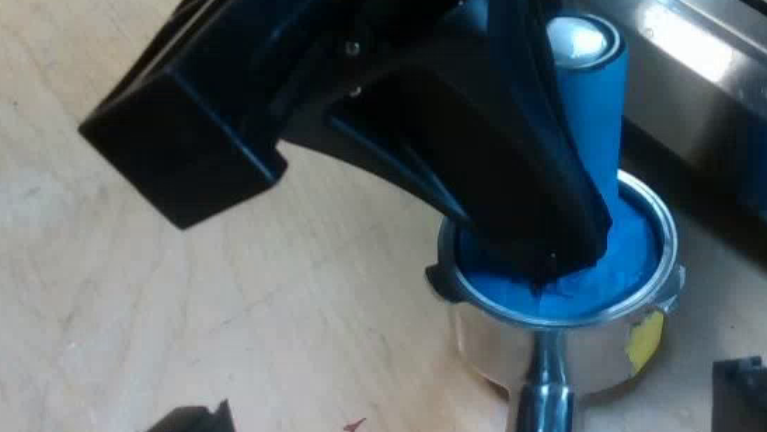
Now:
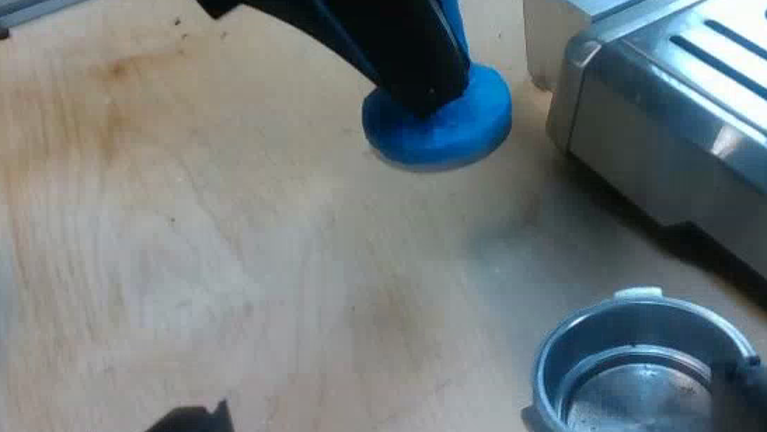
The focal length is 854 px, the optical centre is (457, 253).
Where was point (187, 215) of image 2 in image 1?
[30, 97]
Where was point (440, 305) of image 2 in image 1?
[316, 181]
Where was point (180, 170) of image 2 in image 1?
[21, 49]
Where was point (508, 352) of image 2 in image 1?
[388, 226]
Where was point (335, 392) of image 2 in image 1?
[204, 275]
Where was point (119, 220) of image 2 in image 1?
out of view
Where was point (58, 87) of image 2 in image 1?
out of view
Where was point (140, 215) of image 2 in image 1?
out of view
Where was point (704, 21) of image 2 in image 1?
out of view
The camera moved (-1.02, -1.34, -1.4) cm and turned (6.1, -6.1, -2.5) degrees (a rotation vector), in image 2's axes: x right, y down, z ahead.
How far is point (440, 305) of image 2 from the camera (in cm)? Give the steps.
In image 1: (316, 181)
Lens distortion: small
Without the rotation = (316, 181) rotated by (-6.1, 6.1, 2.5) degrees = (410, 268)
Disparity in y = 268 - 305 = -37 px
Pixels from centre = 268 - 253 = 15 px
Depth = (focal length * move down - pixels from centre * move ahead) / disparity = (854 * (-1.34) - 15 * (-1.4)) / (-37) = (-1144.36 - (-21)) / (-37) = -1123.36 / (-37) = 30.4 cm
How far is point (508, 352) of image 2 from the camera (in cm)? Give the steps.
In image 1: (388, 226)
Lens distortion: small
Without the rotation = (388, 226) rotated by (-6.1, 6.1, 2.5) degrees = (478, 316)
Disparity in y = 316 - 352 = -36 px
Pixels from centre = 316 - 253 = 63 px
Depth = (focal length * move down - pixels from centre * move ahead) / disparity = (854 * (-1.34) - 63 * (-1.4)) / (-36) = (-1144.36 - (-88.2)) / (-36) = -1056.16 / (-36) = 29.3 cm
